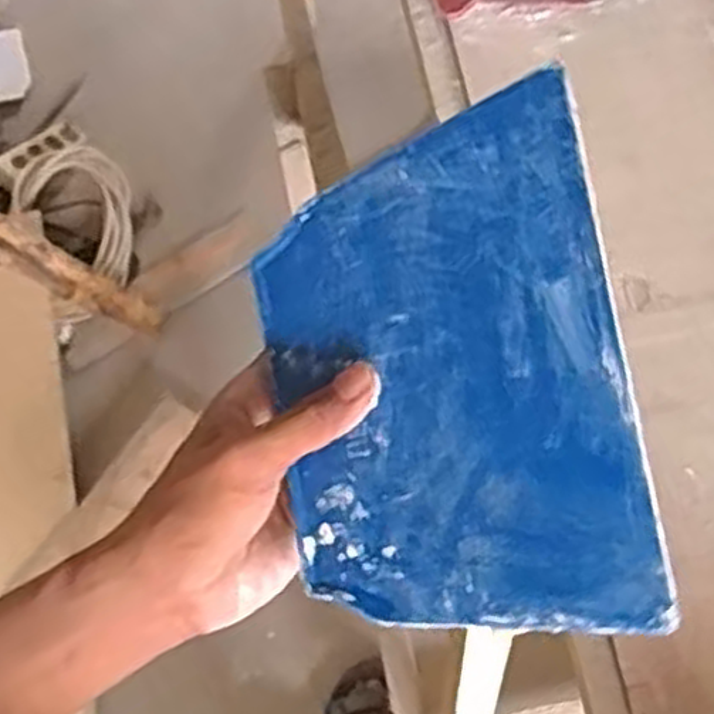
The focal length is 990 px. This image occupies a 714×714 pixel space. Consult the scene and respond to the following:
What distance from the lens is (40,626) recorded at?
15.73 inches

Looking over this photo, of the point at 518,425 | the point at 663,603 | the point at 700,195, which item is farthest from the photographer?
the point at 700,195

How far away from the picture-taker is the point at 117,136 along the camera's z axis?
2220 millimetres

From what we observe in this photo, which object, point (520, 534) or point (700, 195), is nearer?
point (520, 534)

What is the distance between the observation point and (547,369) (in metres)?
0.38

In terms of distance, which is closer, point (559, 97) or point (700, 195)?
point (559, 97)

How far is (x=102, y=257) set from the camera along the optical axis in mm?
1943

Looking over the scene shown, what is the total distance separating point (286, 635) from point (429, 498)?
3.958 feet

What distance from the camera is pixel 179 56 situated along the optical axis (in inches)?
89.91

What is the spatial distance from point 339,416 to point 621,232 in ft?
1.13

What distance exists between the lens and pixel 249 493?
38.6 cm

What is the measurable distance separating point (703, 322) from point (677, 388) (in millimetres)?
54

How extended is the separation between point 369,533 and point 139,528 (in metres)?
0.09

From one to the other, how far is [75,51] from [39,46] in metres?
0.09

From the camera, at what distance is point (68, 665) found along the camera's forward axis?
402 mm

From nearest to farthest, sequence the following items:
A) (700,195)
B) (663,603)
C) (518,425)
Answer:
(663,603) < (518,425) < (700,195)

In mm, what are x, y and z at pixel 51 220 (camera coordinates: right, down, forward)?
(-563, -244, 2089)

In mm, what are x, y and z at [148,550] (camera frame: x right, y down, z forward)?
(-77, 74, 388)

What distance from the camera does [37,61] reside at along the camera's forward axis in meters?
2.33

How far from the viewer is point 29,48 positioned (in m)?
2.35

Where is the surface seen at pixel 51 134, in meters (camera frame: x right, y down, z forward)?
(-0.569, -0.415, 2.144)

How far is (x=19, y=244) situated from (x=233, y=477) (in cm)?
140.7

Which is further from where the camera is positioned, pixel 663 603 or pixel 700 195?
pixel 700 195
